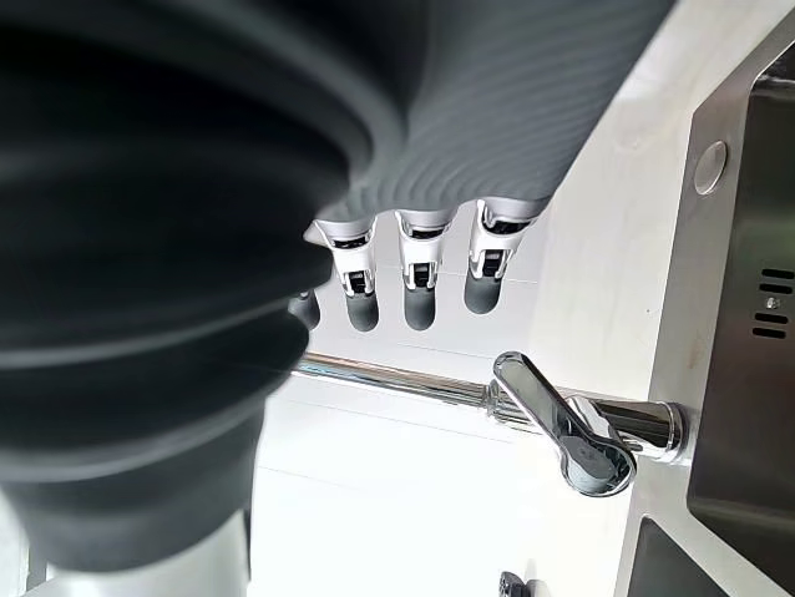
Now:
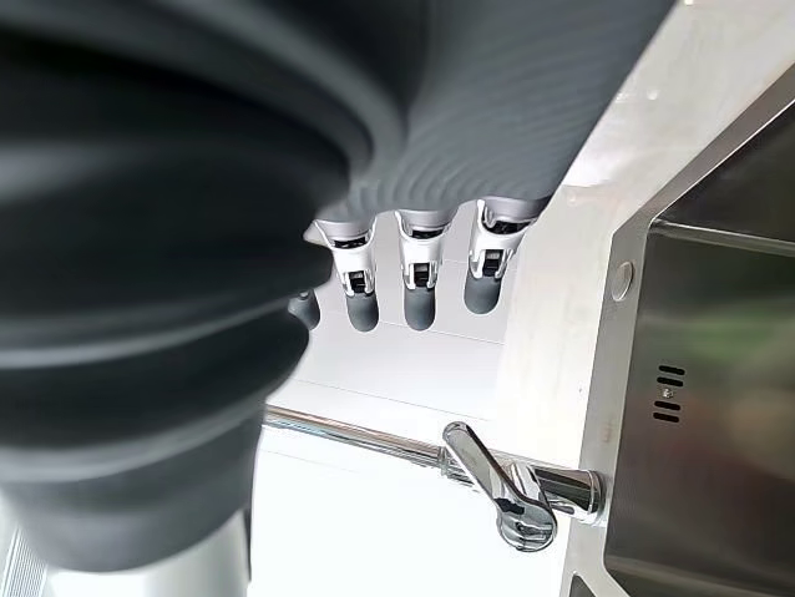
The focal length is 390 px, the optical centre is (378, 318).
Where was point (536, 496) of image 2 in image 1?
[606, 433]
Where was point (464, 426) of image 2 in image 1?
[518, 356]
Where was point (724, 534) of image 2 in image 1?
out of view
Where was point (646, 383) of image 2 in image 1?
[744, 292]
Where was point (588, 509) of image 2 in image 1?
[666, 446]
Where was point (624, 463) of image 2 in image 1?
[715, 390]
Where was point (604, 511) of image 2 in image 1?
[688, 448]
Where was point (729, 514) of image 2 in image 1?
out of view
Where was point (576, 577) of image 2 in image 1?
[646, 520]
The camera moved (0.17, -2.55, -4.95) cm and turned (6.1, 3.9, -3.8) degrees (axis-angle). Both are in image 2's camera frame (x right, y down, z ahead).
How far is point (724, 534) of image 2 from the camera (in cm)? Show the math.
In image 1: out of view, so can't triangulate
Estimated depth ≈ 29.3 cm
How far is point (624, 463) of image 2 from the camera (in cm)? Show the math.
In image 1: (715, 390)
Lens distortion: small
Without the rotation = (715, 390) rotated by (-6.1, -3.9, 3.8) degrees = (673, 450)
Shift in x = 673 - 624 = 49 px
Pixels from centre = 673 - 378 = 295 px
Depth = (focal length * move right - pixels from centre * move ahead) / shift = (390 * 0.17 - 295 * (-4.95)) / 49 = (66.3 - (-1460.25)) / 49 = 1526.55 / 49 = 31.2 cm
